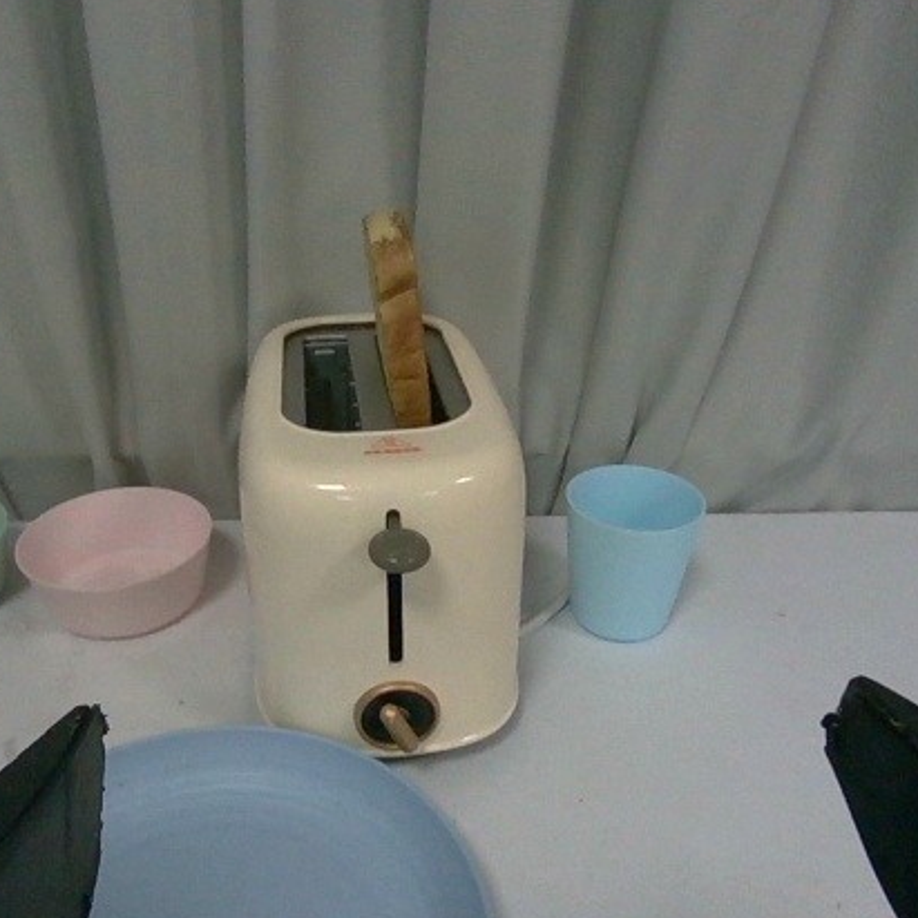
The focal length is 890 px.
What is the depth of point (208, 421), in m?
0.57
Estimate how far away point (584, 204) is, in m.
0.51
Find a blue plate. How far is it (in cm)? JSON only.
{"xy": [287, 890], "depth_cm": 37.4}
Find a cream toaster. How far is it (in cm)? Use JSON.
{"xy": [383, 528], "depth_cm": 36.9}
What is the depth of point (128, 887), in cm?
37.6
